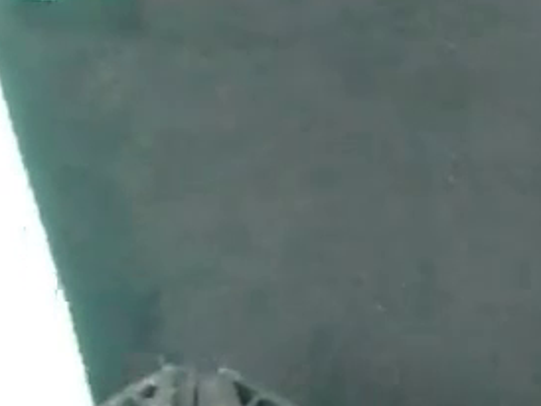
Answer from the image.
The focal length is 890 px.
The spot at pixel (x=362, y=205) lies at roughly 7.1 inches from the camera.
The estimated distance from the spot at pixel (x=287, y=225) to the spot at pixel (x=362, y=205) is 0.6 inches.
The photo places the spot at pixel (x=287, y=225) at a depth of 7.0 inches.
